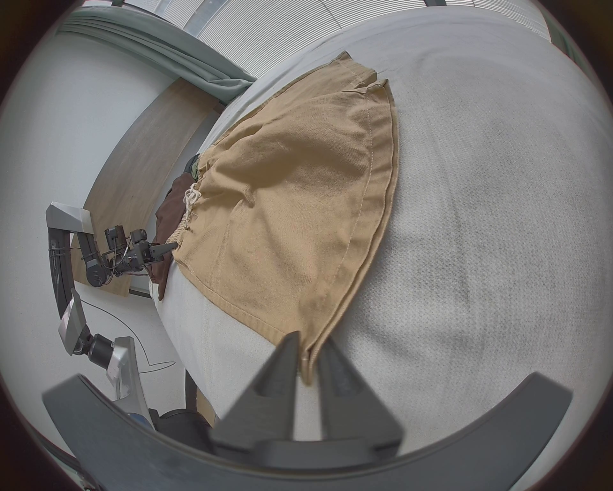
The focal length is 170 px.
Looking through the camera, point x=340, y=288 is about 92 millimeters away.
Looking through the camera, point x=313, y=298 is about 103 millimeters away.
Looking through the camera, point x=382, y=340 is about 75 millimeters away.
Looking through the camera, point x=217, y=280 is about 182 millimeters away.
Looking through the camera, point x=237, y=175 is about 191 millimeters away.
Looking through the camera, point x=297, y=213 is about 139 millimeters away.
